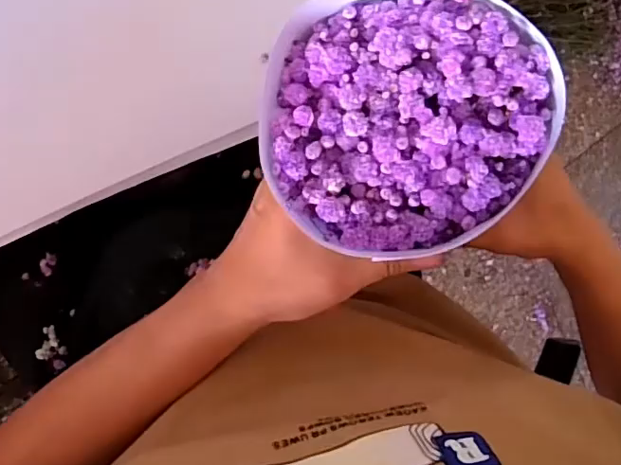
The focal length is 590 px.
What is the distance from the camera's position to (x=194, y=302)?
33.2 cm

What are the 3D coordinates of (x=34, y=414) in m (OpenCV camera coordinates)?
(-0.170, 0.116, 0.322)

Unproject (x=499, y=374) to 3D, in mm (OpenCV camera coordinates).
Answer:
(109, 84, 321)

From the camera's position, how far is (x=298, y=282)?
0.962 feet

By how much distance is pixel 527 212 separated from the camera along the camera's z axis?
1.161ft

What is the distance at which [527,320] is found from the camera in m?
1.256

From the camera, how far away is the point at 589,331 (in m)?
0.401

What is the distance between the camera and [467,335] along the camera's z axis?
0.384 metres

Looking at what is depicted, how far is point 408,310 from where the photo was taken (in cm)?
40.5

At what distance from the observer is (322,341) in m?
0.359

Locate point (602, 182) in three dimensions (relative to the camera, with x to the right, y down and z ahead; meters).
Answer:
(0.716, -0.112, 1.302)

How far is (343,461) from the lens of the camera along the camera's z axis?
0.252 metres
